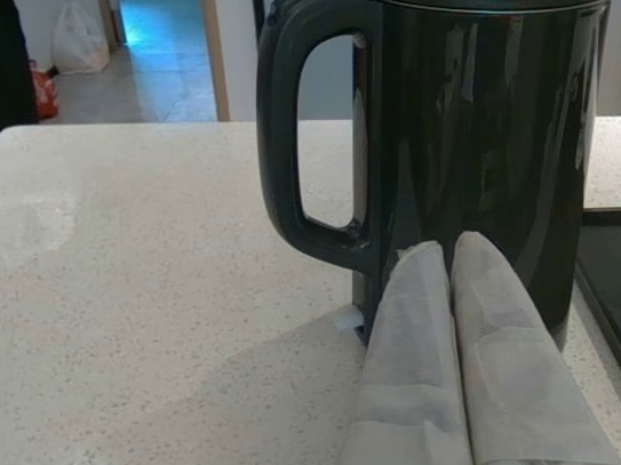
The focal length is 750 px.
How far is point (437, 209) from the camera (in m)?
0.400
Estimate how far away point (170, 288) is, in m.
0.561
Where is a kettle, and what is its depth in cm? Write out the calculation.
Pixel: (469, 128)
Edges: (256, 146), (589, 146)
Size in the image = 589 - 256 = 333 px
Physical size ~ 17.3 cm
Distance = focal length * physical size / size in the image = 750 * 17.3 / 333 = 39.0 cm
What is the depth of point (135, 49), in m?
4.887
